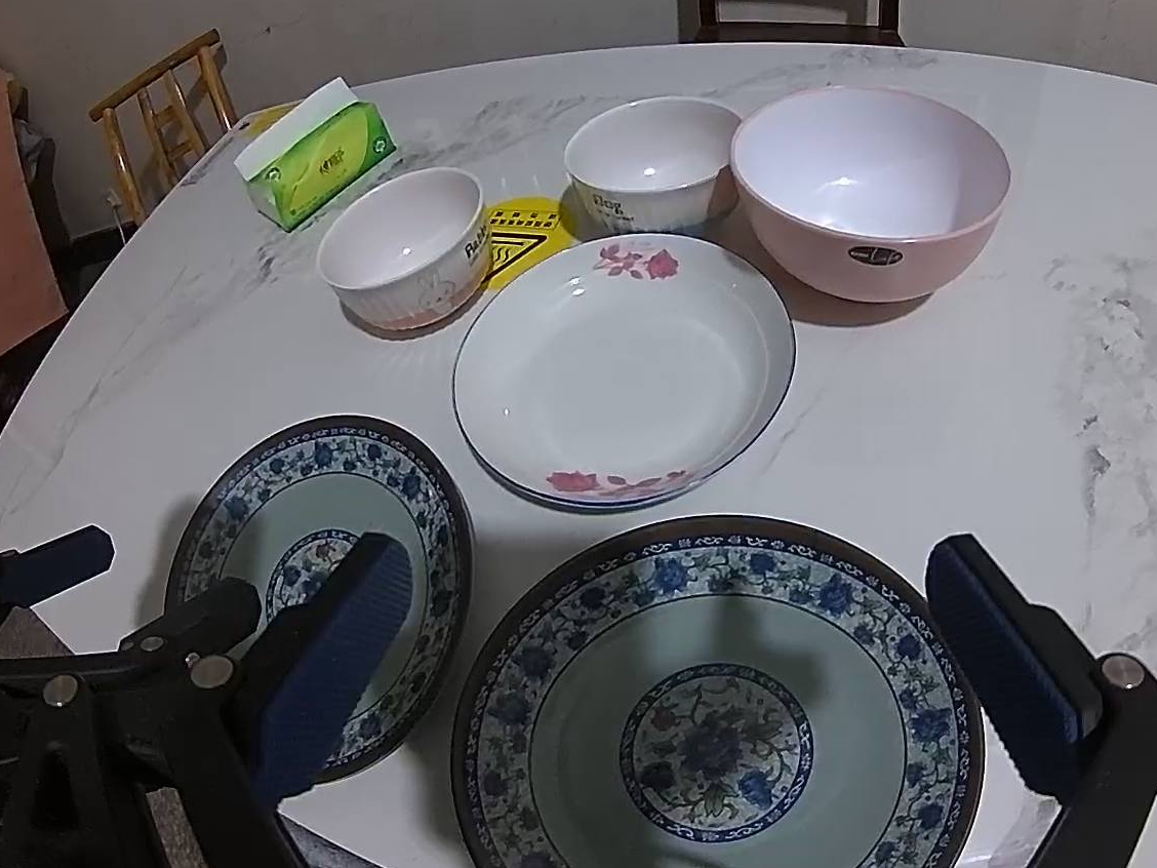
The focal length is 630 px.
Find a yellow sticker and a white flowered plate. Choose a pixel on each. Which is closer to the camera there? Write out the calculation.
Yellow sticker: at (525, 227), depth: about 43.5 cm
White flowered plate: at (628, 365), depth: about 33.9 cm
Compare the depths: 33.9 < 43.5
Answer: white flowered plate
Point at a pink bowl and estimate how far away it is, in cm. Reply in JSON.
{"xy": [873, 194], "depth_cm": 37.8}
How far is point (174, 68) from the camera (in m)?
1.065
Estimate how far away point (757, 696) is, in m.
0.216
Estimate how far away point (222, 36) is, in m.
1.133
